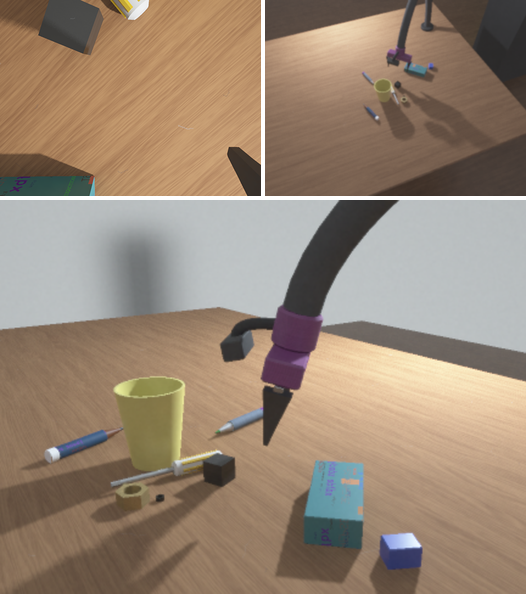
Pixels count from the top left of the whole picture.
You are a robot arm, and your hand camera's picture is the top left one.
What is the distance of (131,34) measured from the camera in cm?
14.4

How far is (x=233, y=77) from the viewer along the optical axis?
0.502 feet

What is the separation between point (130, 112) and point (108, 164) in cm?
4.8

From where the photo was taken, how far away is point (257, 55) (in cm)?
15.1

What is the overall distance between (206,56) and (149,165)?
100mm

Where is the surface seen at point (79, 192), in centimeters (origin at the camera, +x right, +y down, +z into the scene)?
(-3.7, 6.9, 14.2)

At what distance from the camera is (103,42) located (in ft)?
0.473

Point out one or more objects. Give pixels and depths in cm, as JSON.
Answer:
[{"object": "cube", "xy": [72, 24], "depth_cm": 11.5}]

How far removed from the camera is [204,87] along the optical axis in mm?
153

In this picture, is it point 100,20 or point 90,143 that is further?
point 90,143

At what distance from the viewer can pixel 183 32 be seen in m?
0.145

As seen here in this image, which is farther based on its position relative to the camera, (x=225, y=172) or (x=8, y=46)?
(x=225, y=172)

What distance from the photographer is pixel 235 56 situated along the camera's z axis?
15.0 cm

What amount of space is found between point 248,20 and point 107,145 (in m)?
0.145

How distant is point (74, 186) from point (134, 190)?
0.052 m

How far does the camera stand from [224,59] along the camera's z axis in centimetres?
15.0

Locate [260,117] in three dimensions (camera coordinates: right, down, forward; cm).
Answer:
(10.7, 1.6, 16.0)
